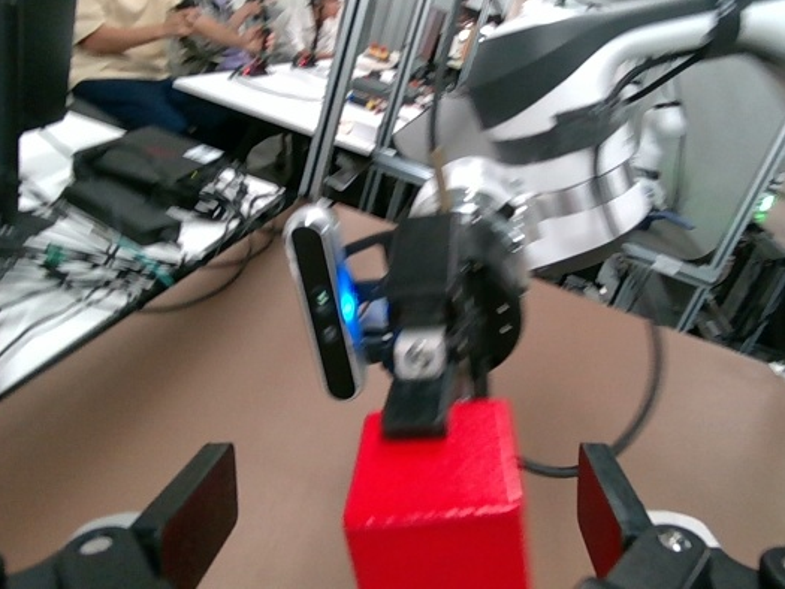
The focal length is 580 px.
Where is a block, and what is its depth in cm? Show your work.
Location: (437, 498)
Endpoints: (346, 502), (523, 492)
Size in the image = sqrt((523 - 346)**2 + (502 - 492)**2) = 177 px
Actual size ~ 8.0 cm
Depth = focal length * actual size / size in the image = 580 * 8.0 / 177 = 26.2 cm
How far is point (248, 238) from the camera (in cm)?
107.0
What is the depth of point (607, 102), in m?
0.51
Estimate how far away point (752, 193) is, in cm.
203.5
